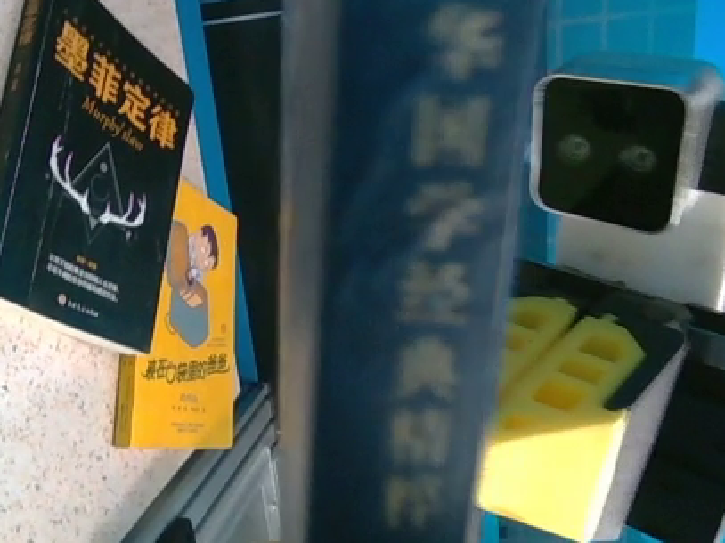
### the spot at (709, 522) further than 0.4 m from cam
no

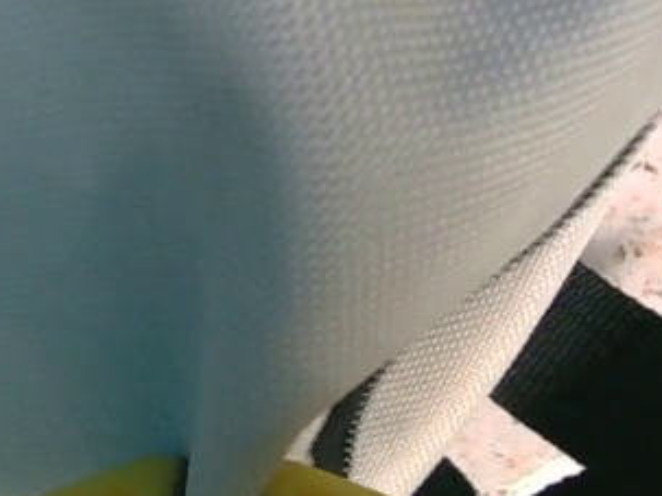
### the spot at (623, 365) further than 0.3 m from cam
no

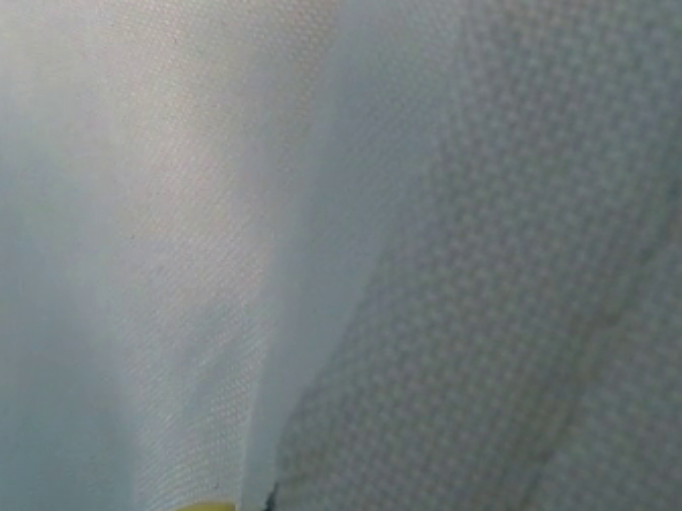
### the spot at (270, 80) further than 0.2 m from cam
no

